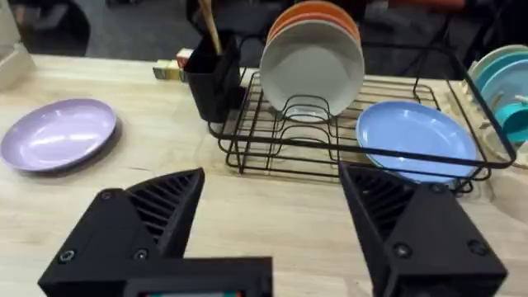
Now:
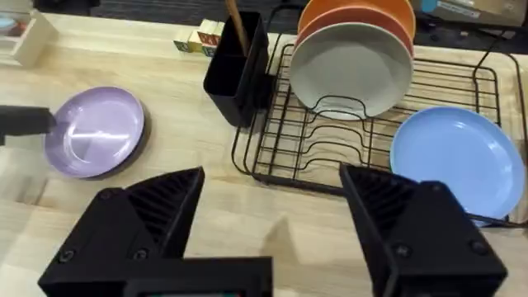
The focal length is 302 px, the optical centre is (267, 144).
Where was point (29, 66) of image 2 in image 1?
[2, 88]
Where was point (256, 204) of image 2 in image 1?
[230, 191]
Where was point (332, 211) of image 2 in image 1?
[308, 193]
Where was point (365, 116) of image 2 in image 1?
[329, 115]
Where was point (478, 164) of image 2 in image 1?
[433, 144]
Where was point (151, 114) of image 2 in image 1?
[123, 122]
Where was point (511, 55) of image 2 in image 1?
[438, 81]
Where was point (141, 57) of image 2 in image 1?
[118, 82]
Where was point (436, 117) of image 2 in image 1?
[390, 110]
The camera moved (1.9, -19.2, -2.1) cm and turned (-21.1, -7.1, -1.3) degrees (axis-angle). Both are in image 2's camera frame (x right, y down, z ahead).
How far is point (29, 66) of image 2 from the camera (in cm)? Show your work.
Match in image 1: (2, 88)
Lens distortion: small
Corrected for the turn = (2, 88) rotated by (21.1, 7.1, 1.3) degrees = (33, -35)
Parallax in y = -35 - 66 = -101 px
Pixels from centre = -35 - 144 = -179 px
Depth = (focal length · move down - pixels from centre · move ahead) / parallax = (302 · (-19.2) - (-179) · (-2.1)) / (-101) = (-5798.4 - 375.9) / (-101) = -6174.3 / (-101) = 61.1 cm
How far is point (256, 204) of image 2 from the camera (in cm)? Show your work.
Match in image 1: (230, 191)
Lens distortion: small
Corrected for the turn = (230, 191) rotated by (21.1, 7.1, 1.3) degrees = (268, 78)
Parallax in y = 78 - 204 = -126 px
Pixels from centre = 78 - 144 = -66 px
Depth = (focal length · move down - pixels from centre · move ahead) / parallax = (302 · (-19.2) - (-66) · (-2.1)) / (-126) = (-5798.4 - 138.6) / (-126) = -5937 / (-126) = 47.1 cm
